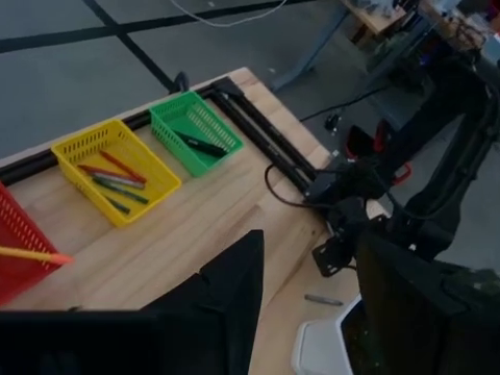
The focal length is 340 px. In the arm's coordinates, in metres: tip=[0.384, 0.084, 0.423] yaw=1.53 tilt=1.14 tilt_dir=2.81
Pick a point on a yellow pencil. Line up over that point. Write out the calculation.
Yellow pencil: pixel (21, 253)
Going straight down, the gripper lands: below the picture
Gap right in the picture: about -0.134 m
Gap up in the picture: about 0.135 m
Picture right, in the arm's axes = (cos(yaw), sin(yaw)) = (cos(1.53), sin(1.53)) = (0.041, 0.999)
Picture up, in the arm's axes = (-sin(yaw), cos(yaw)) = (-0.999, 0.041)
Move = gap right * picture right + gap up * picture up = -0.134 * (0.041, 0.999) + 0.135 * (-0.999, 0.041) = (-0.140, -0.128) m
Goal = tip + move = (0.384, 0.084) + (-0.140, -0.128) = (0.244, -0.044) m
Length of the move = sqrt((-0.140)^2 + (-0.128)^2) = 0.190 m
Lined up before moving (within 0.02 m)? 0.190 >= 0.02, so no
